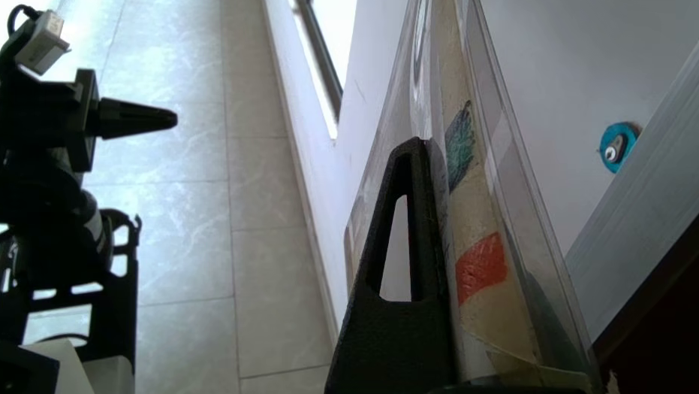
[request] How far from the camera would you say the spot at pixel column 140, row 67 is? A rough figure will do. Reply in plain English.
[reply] The camera is 2.7 m from the spot at pixel column 140, row 67.
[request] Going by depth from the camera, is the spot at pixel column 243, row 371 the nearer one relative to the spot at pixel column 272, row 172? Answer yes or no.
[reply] Yes.
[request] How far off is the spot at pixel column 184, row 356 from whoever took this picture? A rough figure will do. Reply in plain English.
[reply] It's roughly 1.5 m from the lens.
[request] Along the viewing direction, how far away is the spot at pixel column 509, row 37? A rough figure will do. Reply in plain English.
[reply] It's 0.6 m away.
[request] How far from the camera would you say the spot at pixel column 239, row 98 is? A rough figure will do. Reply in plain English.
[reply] 2.6 m, roughly.
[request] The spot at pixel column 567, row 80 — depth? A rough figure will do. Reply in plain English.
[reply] 0.5 m, roughly.
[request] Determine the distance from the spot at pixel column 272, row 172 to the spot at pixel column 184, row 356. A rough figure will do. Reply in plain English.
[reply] About 0.9 m apart.
